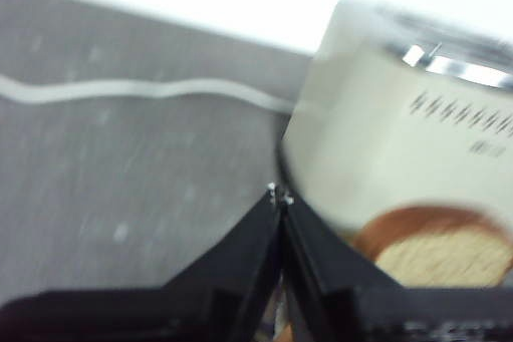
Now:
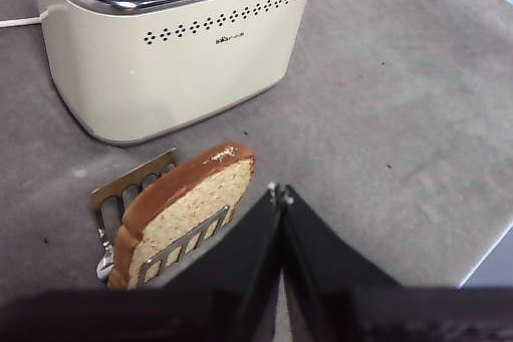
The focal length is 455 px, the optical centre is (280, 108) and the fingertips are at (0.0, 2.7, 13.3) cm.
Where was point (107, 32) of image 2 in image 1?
[379, 83]
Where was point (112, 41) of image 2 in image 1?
[379, 94]
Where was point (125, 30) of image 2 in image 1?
[398, 86]
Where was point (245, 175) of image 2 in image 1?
[498, 272]
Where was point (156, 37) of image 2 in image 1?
[421, 107]
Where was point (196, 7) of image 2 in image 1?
[474, 93]
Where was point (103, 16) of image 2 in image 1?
[385, 66]
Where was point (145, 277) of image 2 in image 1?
out of view
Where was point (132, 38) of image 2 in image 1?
[399, 97]
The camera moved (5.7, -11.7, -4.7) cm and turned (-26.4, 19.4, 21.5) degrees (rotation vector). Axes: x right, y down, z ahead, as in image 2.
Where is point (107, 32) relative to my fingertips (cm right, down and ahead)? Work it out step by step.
Same point in image 1: (379, 83)
Lens distortion: small
With the camera's turn undone = (379, 83) rotated by (26.4, -19.4, -21.5) degrees = (164, -156)
Disparity in y = -156 - 32 = -188 px
Pixels from centre = -156 - 108 = -264 px
Depth = (focal length · move down - pixels from centre · move ahead) / disparity = (455 · (-11.7) - (-264) · (-4.7)) / (-188) = (-5323.5 - 1240.8) / (-188) = -6564.3 / (-188) = 34.9 cm
Right of the camera = (x - centre x) · depth / focal length = (107 - 280) · 34.9 / 455 = -13.3 cm
Down from the camera = (y - centre y) · depth / focal length = (32 - 108) · 34.9 / 455 = -5.8 cm
From the fingertips = (right, down, depth) - fingertips = (-13.3, -5.8, 34.9) - (0.0, 2.7, 13.3) = (-13.3, -8.5, 21.6) cm
Between the fingers? no
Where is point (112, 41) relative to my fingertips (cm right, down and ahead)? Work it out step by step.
Same point in image 1: (379, 94)
Lens distortion: small
With the camera's turn undone = (379, 94) rotated by (26.4, -19.4, -21.5) degrees = (169, -142)
Disparity in y = -142 - 41 = -183 px
Pixels from centre = -142 - 108 = -250 px
Depth = (focal length · move down - pixels from centre · move ahead) / disparity = (455 · (-11.7) - (-250) · (-4.7)) / (-183) = (-5323.5 - 1175) / (-183) = -6498.5 / (-183) = 35.5 cm
Right of the camera = (x - centre x) · depth / focal length = (112 - 280) · 35.5 / 455 = -13.1 cm
Down from the camera = (y - centre y) · depth / focal length = (41 - 108) · 35.5 / 455 = -5.2 cm
From the fingertips = (right, down, depth) - fingertips = (-13.1, -5.2, 35.5) - (0.0, 2.7, 13.3) = (-13.1, -7.9, 22.2) cm
Between the fingers? no
